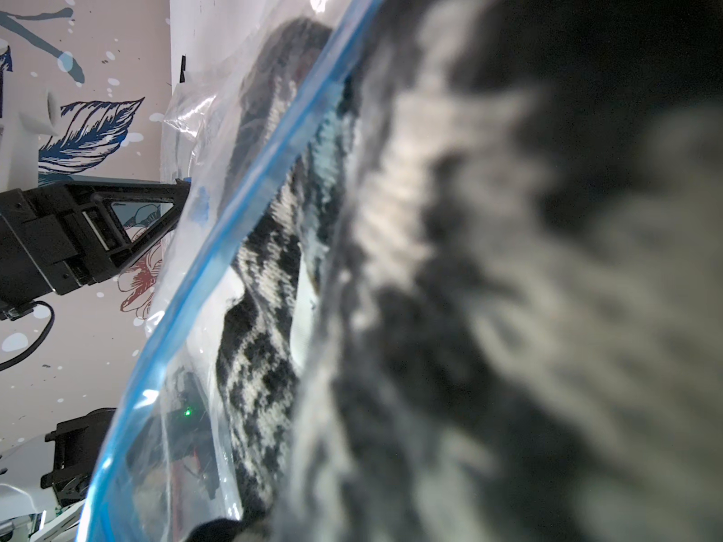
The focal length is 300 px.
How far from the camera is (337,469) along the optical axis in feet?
0.228

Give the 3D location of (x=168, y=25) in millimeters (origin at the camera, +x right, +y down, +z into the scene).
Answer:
(-363, -432, 584)

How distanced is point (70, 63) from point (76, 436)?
1.803ft

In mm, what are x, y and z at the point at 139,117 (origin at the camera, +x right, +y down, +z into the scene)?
(-422, -273, 592)

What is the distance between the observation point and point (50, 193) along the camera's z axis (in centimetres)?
20.5

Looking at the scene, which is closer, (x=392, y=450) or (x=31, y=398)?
(x=392, y=450)

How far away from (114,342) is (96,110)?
0.418 metres

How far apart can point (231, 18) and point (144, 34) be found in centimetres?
46.4

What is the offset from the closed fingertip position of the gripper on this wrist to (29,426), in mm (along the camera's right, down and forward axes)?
(-634, 226, 508)

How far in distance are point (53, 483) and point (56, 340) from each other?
366mm

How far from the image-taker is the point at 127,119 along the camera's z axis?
58.2 centimetres

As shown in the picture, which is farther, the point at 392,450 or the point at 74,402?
the point at 74,402

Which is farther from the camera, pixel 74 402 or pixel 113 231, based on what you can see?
pixel 74 402

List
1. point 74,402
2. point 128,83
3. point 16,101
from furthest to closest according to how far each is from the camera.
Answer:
point 74,402 → point 128,83 → point 16,101

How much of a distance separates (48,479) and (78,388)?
0.376 metres

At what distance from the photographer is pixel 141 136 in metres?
0.600

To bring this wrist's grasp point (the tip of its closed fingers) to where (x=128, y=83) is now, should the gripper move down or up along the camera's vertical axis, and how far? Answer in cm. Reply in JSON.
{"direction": "up", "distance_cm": 37.1}

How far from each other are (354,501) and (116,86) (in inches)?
29.72

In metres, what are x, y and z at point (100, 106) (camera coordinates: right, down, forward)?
(-0.465, -0.274, 0.557)

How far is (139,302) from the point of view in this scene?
0.662 meters

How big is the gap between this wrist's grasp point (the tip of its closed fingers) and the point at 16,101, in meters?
0.299

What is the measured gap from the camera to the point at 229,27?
26.8 centimetres

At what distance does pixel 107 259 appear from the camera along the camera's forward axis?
220mm

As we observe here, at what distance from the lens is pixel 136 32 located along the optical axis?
0.562 m

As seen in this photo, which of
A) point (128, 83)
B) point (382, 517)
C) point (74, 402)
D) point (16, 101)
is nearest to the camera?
point (382, 517)

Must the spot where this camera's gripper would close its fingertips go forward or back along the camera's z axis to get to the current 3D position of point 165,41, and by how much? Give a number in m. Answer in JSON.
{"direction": "forward", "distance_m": 0.492}

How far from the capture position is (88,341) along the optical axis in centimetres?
62.7
